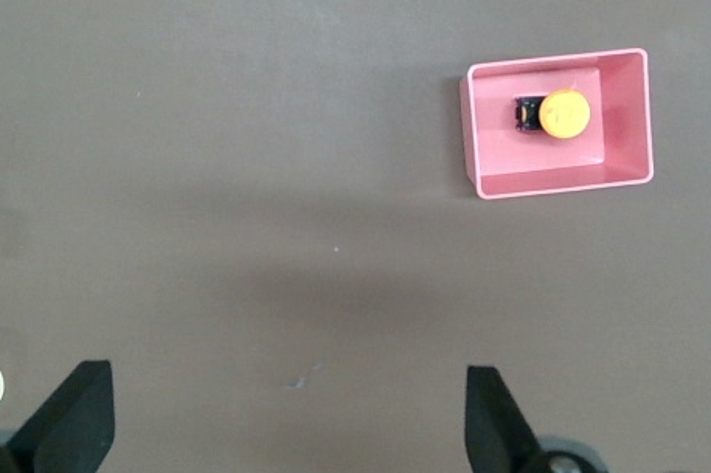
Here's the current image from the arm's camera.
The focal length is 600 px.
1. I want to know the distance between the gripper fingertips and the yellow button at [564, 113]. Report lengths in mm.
372mm
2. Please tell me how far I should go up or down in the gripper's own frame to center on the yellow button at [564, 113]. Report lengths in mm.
62mm up
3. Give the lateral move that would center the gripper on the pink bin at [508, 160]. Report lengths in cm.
17.4cm to the right
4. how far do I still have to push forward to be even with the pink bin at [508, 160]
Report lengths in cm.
38.9cm
